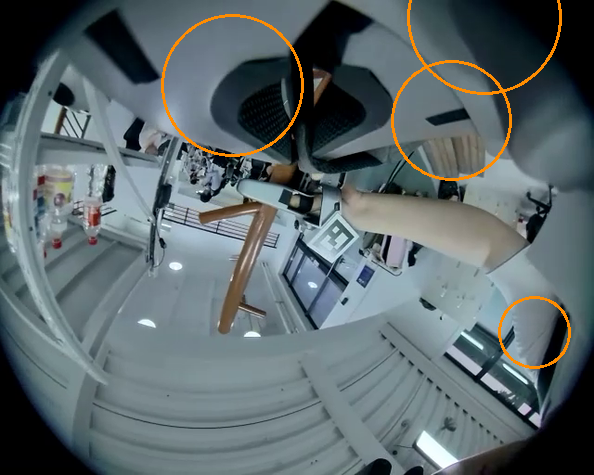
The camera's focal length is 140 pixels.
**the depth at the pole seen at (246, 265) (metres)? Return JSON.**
{"result_m": 0.23}

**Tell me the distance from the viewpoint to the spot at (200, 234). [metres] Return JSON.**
{"result_m": 4.67}

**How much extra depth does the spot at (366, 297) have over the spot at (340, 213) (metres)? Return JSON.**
{"result_m": 2.50}

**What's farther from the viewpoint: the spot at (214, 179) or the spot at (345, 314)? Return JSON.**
{"result": "spot at (345, 314)"}

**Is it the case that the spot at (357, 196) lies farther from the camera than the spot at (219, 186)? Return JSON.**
{"result": false}

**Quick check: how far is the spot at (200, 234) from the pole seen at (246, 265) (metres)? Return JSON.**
{"result_m": 5.66}

